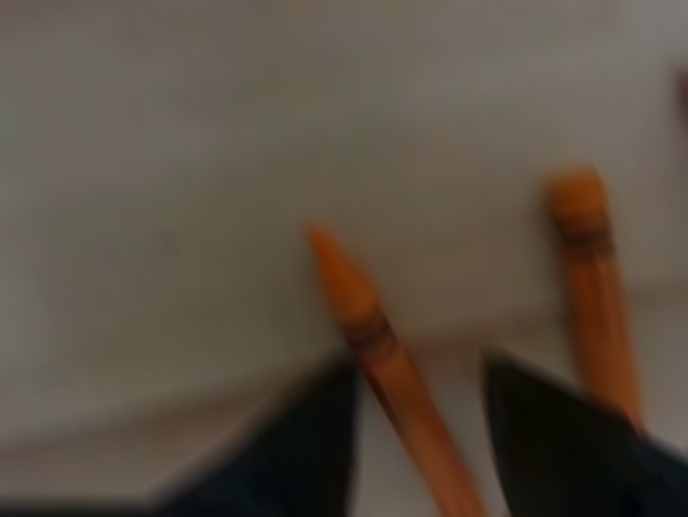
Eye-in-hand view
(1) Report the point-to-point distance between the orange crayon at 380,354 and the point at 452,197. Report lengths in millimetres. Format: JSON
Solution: {"answer_mm": 31}
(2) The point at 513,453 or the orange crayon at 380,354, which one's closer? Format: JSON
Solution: {"answer": "point at 513,453"}
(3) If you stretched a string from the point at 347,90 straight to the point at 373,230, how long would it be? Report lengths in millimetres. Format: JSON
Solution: {"answer_mm": 23}
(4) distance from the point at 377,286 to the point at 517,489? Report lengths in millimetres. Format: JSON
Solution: {"answer_mm": 40}
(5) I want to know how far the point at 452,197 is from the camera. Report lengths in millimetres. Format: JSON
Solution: {"answer_mm": 98}
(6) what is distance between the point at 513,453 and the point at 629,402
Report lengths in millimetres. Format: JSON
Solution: {"answer_mm": 39}
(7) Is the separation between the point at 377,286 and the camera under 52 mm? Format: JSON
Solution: {"answer": false}
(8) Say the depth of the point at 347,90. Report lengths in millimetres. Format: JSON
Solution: {"answer_mm": 92}
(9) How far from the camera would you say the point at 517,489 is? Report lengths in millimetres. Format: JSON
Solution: {"answer_mm": 81}
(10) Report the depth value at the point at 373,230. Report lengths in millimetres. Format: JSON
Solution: {"answer_mm": 99}
